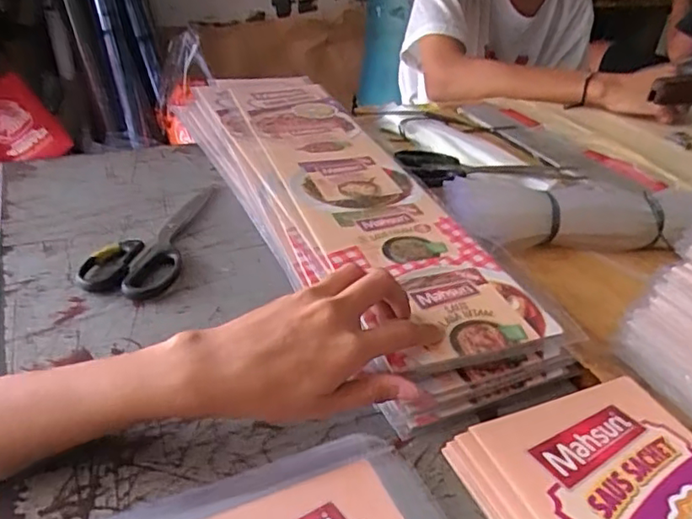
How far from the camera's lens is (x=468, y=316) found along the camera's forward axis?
39.9cm

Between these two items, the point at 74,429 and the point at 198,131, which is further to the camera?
the point at 198,131

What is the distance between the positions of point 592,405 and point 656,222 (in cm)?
23.7

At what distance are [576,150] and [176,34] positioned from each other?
6.322ft

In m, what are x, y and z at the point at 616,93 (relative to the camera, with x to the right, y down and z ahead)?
(0.380, -0.234, 0.832)

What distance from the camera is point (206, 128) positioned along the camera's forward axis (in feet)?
2.392

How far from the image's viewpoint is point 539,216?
1.687 ft

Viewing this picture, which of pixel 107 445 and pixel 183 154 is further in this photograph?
pixel 183 154

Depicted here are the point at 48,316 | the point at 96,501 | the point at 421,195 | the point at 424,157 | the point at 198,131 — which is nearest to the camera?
the point at 96,501

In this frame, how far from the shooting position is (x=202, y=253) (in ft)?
1.661

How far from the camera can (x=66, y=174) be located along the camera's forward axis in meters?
0.618

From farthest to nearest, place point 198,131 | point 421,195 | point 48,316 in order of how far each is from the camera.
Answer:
point 198,131 → point 421,195 → point 48,316

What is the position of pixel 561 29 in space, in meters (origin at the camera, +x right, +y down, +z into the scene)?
(0.427, -0.455, 1.172)

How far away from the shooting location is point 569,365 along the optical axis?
0.401m

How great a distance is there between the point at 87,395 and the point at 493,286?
27.6 centimetres

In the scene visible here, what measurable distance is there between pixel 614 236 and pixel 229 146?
408mm

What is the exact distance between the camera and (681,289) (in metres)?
0.364

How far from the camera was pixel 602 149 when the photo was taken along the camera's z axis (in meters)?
0.747

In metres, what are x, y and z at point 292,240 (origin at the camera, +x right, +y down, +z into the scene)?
(-0.044, -0.016, 0.490)

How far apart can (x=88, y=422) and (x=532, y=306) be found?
0.943 ft

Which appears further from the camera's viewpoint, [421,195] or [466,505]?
[421,195]

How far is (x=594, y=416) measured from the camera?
1.171 ft

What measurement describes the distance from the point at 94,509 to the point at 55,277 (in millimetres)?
216
